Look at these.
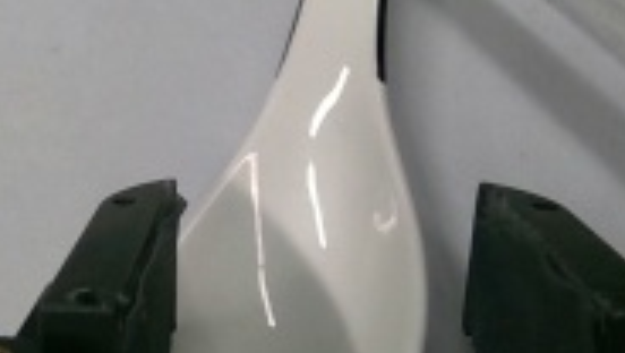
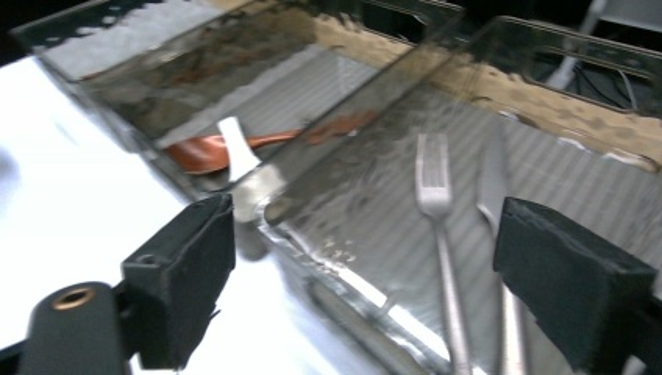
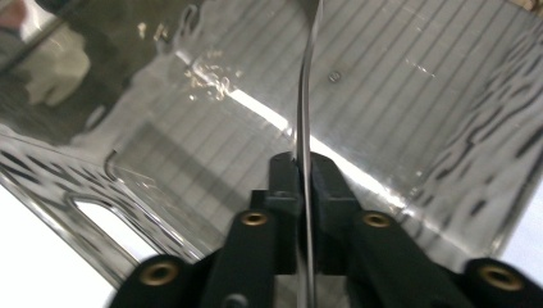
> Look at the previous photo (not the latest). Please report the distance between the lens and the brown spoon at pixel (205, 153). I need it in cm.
27.7 cm
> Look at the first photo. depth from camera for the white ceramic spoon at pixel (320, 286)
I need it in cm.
8.9 cm
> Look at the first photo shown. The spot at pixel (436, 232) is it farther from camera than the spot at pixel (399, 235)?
yes
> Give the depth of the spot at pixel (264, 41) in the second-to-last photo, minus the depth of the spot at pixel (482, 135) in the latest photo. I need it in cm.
22.1 cm
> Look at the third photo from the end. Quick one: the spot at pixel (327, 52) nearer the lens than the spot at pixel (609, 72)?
yes
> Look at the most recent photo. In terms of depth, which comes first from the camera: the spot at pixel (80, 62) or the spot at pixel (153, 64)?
the spot at pixel (80, 62)
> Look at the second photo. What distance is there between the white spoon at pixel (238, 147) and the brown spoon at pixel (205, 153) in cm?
2.7 cm
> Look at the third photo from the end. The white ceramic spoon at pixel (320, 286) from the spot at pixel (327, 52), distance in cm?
3.6 cm
